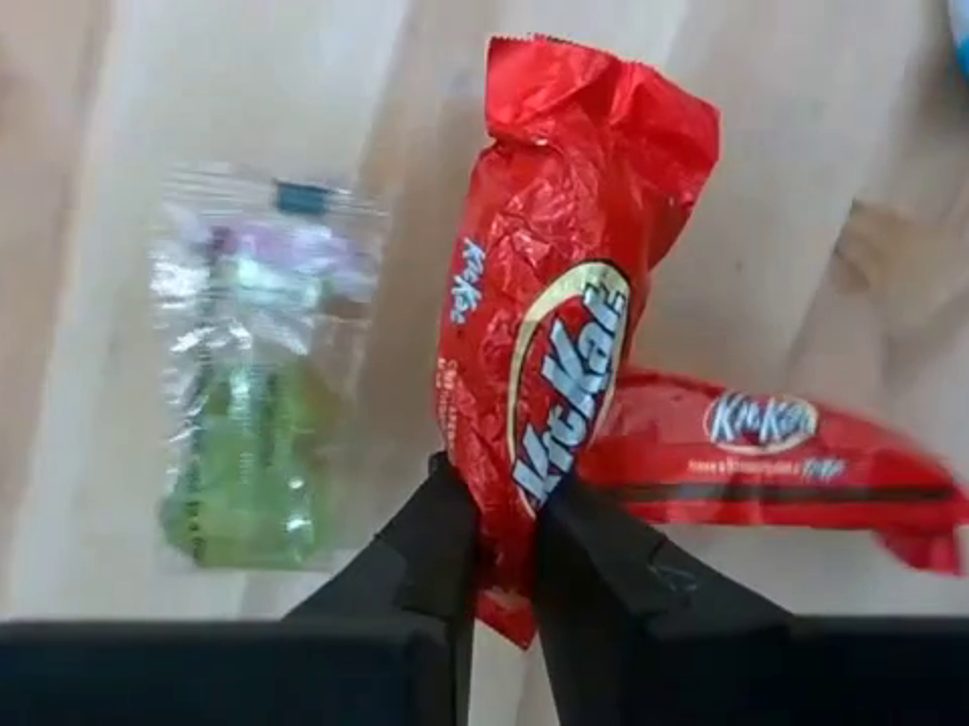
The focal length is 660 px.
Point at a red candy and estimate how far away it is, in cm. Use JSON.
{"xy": [594, 164], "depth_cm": 8.1}
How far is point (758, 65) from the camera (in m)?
0.117
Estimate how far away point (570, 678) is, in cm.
8.1
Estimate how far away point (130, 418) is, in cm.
12.1
